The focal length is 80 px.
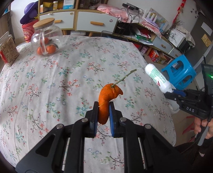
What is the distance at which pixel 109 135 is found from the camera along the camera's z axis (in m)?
0.167

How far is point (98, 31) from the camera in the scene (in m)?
0.681

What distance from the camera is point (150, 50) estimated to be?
984 mm

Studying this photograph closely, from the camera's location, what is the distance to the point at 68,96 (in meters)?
0.195

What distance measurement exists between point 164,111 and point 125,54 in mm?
298

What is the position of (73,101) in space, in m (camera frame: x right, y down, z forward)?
(-0.076, 0.045, 0.191)

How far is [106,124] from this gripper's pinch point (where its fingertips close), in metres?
0.083

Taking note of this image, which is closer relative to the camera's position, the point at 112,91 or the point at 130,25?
the point at 112,91

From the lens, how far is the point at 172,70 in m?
0.999

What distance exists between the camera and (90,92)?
0.714 ft

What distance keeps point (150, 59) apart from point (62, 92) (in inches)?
49.94

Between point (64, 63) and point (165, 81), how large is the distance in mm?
311

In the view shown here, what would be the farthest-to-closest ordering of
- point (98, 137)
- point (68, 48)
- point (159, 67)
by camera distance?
point (159, 67), point (68, 48), point (98, 137)

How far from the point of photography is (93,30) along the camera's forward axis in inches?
26.02

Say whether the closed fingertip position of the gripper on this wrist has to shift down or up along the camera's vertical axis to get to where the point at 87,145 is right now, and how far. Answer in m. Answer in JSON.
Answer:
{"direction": "down", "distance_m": 0.104}

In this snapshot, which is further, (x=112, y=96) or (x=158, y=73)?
(x=158, y=73)

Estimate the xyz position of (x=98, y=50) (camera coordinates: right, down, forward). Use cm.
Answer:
(-1.8, -13.6, 32.0)

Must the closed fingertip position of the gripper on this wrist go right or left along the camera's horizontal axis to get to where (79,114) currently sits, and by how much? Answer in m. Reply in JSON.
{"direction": "left", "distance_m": 0.056}

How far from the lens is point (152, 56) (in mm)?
1043

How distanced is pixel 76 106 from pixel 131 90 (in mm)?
174

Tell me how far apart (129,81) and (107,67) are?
9.4 cm

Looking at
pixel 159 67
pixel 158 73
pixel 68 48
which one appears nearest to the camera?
pixel 158 73

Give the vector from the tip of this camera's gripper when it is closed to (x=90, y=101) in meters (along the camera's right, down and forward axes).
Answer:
(-0.034, 0.011, 0.074)

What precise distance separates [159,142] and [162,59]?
4.569 ft

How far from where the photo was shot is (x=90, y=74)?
0.820ft

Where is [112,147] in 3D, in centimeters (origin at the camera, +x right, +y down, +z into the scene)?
(2.1, 15.1, 15.2)

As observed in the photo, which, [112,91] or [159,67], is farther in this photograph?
[159,67]
